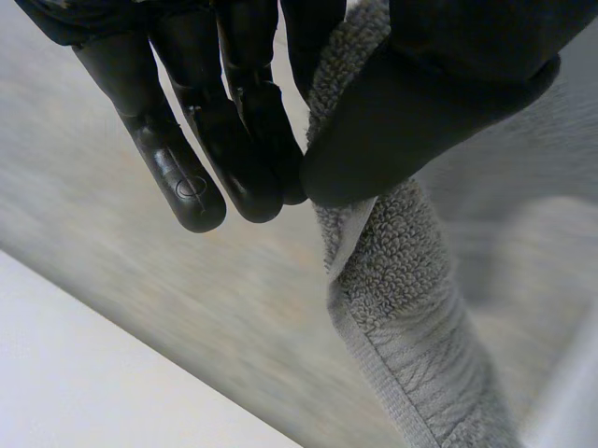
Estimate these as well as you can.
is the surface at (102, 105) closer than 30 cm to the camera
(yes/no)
no

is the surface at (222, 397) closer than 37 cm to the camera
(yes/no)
no

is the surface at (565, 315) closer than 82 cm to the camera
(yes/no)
yes

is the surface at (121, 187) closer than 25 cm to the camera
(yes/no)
no

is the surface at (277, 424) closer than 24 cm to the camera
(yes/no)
no

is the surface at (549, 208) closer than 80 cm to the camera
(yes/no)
yes

